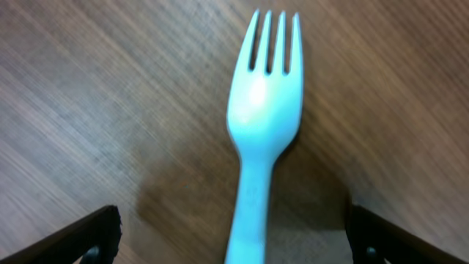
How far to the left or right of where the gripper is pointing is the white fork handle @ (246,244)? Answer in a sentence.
For the fingers to line up with the white fork handle, the hand should shift 0.6 cm right.
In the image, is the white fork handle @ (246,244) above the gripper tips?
No.
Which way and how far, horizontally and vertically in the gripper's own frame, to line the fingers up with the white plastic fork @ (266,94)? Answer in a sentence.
The in-plane displacement from the gripper axis to the white plastic fork @ (266,94) amounts to 1.2 cm right and 4.7 cm up.
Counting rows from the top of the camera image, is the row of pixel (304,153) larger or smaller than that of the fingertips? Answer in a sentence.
The row number is smaller for pixel (304,153).
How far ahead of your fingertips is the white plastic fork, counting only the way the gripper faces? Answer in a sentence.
The fingertips would draw even with the white plastic fork after a forward move of 1.1 cm.
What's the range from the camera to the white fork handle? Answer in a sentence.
The depth of the white fork handle is 9.7 cm.
